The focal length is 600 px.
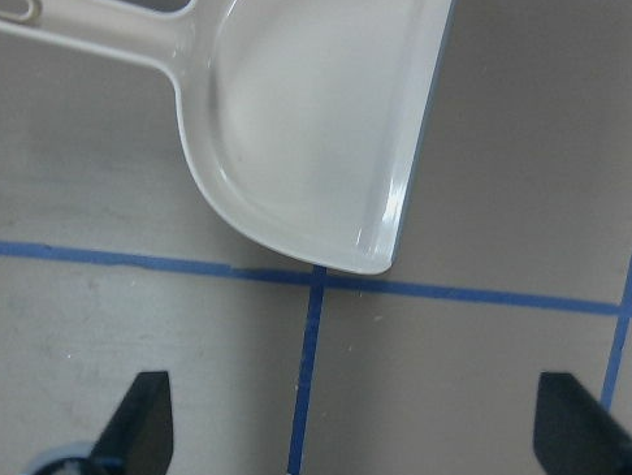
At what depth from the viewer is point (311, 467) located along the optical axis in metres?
0.440

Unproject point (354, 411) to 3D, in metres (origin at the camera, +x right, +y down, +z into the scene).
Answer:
(0.028, 0.129, 0.442)

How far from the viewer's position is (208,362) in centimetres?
42.6

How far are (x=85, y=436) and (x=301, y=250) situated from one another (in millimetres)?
201

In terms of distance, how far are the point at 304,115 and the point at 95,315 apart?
20.0cm

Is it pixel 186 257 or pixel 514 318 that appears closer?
pixel 186 257

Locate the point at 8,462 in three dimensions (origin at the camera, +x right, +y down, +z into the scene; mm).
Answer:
(-214, 157, 410)

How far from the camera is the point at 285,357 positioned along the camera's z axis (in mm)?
433

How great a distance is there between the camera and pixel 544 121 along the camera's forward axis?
0.452 m

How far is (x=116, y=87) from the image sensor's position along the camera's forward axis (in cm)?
40.6

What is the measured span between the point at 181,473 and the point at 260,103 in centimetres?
26.8

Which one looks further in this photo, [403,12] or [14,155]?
[403,12]

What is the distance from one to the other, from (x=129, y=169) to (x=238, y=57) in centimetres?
10.6

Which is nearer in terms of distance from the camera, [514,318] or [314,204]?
[314,204]

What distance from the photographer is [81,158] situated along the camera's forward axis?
15.92 inches

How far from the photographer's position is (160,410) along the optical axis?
0.423 ft

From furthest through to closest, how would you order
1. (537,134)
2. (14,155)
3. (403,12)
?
(537,134), (403,12), (14,155)

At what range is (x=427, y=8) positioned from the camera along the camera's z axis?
424 mm

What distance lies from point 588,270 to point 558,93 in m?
0.136

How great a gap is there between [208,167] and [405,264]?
15.7 centimetres

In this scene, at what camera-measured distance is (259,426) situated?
433 mm

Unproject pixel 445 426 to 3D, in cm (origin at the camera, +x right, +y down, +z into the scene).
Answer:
(9.8, 14.3, 45.3)

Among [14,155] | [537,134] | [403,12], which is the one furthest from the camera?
[537,134]
